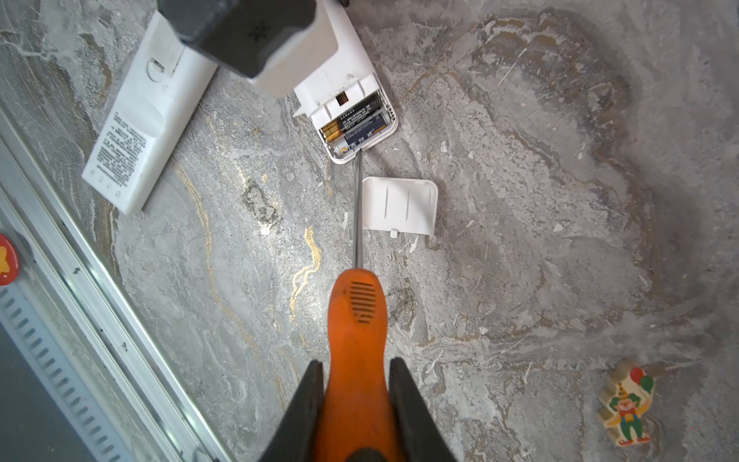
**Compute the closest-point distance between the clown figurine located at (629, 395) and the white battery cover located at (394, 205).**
15.6 cm.

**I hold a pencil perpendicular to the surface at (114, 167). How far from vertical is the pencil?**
9°.

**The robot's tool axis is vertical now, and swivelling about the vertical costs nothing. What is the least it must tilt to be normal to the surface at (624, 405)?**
1°.

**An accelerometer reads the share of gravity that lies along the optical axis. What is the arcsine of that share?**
81°.

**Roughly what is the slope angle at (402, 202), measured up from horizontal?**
4°.

